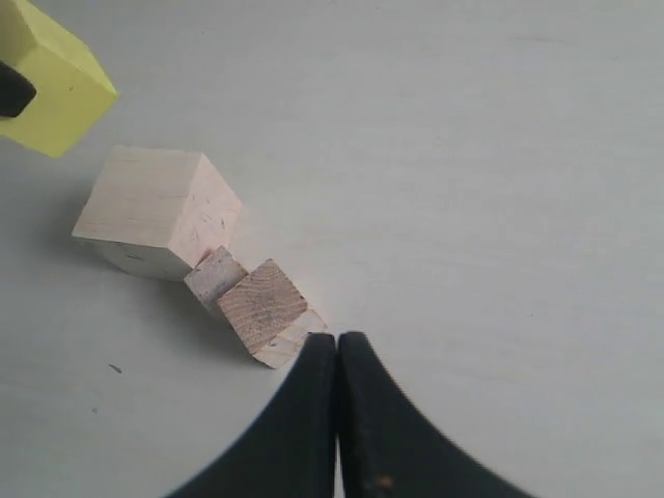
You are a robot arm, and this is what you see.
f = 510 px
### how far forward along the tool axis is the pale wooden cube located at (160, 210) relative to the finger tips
24.4 cm

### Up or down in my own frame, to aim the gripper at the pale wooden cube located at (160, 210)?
down

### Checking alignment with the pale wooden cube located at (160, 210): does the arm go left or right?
left

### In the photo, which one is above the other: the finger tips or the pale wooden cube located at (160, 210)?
the pale wooden cube located at (160, 210)

